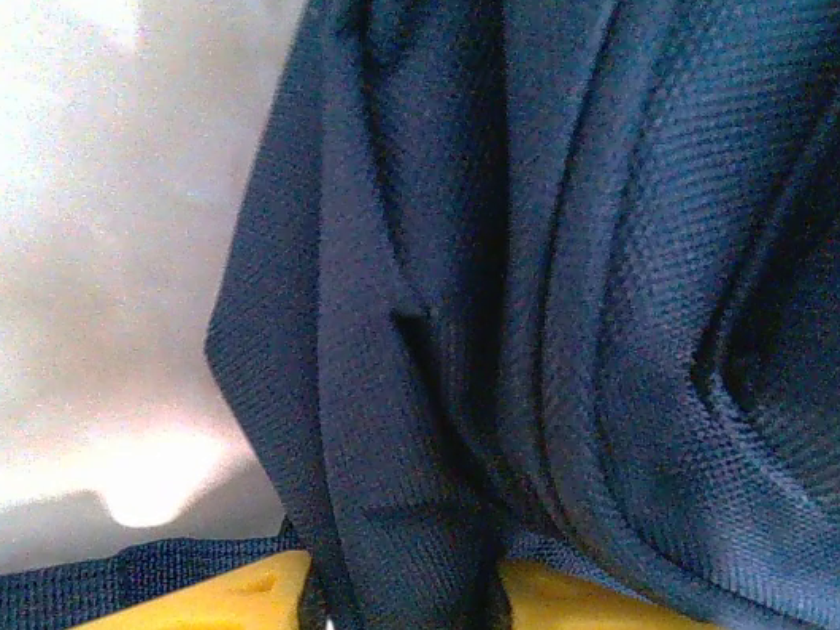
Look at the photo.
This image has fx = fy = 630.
left or right the navy fabric at column 572, row 273:
right
distance from camera to the navy fabric at column 572, row 273 (inches):
2.3
